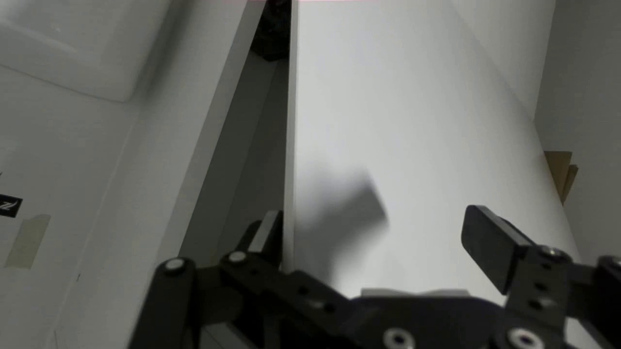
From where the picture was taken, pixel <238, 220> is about 0.557m away.
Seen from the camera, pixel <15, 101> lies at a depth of 0.409m.
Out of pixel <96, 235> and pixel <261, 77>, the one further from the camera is pixel <261, 77>.
